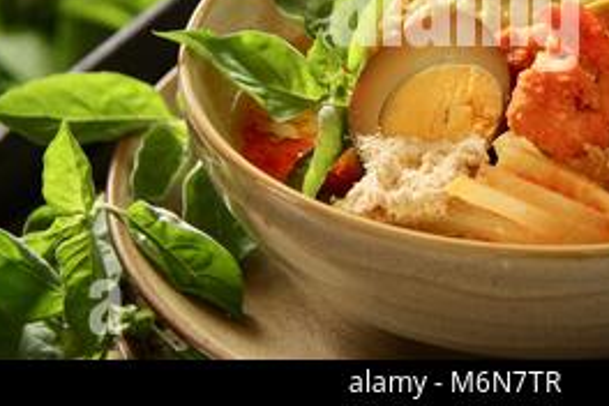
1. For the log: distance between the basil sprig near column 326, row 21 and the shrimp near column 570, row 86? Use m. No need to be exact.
About 0.08 m, straight-line.
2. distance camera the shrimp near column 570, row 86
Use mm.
Estimated at 539 mm.
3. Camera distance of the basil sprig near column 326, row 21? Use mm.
Close to 586 mm.
